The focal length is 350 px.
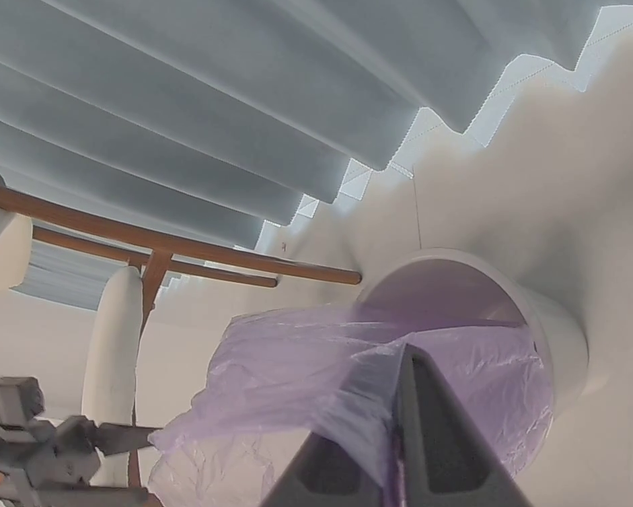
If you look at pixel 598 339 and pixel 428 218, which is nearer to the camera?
pixel 598 339

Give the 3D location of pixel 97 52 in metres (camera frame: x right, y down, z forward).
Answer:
(-0.382, -0.305, 0.486)

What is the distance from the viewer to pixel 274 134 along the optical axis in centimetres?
68.5

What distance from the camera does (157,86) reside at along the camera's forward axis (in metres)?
0.557

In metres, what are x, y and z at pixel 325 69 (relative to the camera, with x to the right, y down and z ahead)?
(0.005, -0.299, 0.525)

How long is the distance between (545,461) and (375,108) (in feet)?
2.069

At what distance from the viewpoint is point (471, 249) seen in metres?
0.537

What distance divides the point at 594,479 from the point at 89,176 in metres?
1.125

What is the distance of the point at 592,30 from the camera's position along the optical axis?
1.238 ft

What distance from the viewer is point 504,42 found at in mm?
443

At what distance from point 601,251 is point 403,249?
0.361 m

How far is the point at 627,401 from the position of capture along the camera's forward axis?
0.308 m

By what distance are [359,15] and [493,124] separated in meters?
0.327

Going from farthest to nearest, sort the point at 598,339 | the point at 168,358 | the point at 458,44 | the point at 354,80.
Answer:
the point at 168,358
the point at 354,80
the point at 458,44
the point at 598,339

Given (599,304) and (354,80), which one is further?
(354,80)

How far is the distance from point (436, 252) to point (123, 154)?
70.6cm

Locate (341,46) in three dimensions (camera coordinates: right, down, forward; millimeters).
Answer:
(29, -335, 509)

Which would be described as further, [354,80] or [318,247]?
[318,247]

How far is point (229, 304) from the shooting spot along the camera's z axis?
119.2 cm

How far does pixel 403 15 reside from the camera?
37.9 cm

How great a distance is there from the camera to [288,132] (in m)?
0.697

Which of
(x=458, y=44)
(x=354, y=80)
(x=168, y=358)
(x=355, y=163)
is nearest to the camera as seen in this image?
(x=458, y=44)

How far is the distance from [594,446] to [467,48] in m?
0.599
